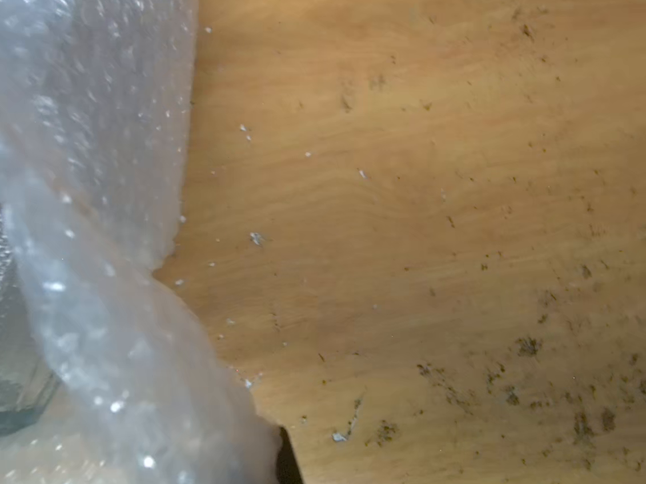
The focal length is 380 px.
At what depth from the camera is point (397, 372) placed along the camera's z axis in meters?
0.222

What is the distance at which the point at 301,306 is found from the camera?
0.221 meters

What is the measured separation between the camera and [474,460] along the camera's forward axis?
21.9 cm

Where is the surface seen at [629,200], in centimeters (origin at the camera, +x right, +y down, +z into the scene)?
(17.5, -2.3, 26.4)

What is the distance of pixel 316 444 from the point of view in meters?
0.208

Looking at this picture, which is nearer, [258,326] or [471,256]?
[258,326]

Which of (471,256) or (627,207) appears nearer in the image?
(471,256)

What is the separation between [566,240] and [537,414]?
0.093 meters

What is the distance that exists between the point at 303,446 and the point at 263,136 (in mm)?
168

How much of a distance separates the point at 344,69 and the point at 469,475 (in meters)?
0.228

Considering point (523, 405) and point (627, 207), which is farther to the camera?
point (627, 207)

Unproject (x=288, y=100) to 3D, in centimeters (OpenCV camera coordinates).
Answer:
(-2.3, -8.5, 24.6)

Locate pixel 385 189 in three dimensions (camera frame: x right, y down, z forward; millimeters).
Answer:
(35, -30, 243)

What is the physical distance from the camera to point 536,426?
0.747 feet

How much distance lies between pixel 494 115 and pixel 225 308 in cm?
20.0

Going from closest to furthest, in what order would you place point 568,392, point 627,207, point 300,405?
point 300,405 → point 568,392 → point 627,207

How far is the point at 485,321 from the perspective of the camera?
236 millimetres

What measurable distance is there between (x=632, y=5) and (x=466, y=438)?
0.283m

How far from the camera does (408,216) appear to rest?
0.241 metres

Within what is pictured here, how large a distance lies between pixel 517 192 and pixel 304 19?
0.555ft

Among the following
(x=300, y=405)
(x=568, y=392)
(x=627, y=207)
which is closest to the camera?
(x=300, y=405)

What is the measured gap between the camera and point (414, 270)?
0.772ft

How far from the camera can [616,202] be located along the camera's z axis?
262mm
